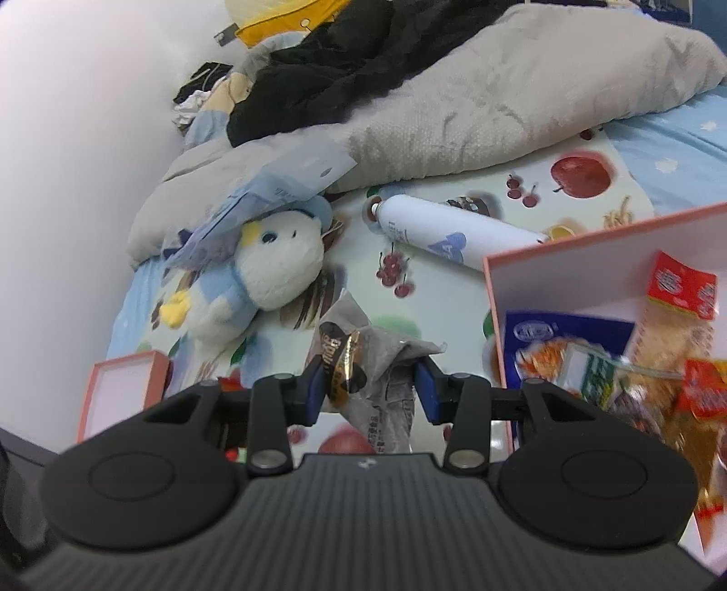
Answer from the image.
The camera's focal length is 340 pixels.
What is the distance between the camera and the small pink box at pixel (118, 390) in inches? 20.1 inches
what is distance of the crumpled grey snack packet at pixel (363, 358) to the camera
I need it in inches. 5.0 inches
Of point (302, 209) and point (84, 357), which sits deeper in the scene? point (84, 357)
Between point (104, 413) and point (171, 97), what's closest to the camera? point (104, 413)
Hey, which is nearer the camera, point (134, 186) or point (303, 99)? point (303, 99)
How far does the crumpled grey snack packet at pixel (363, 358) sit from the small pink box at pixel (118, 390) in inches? 25.8 inches
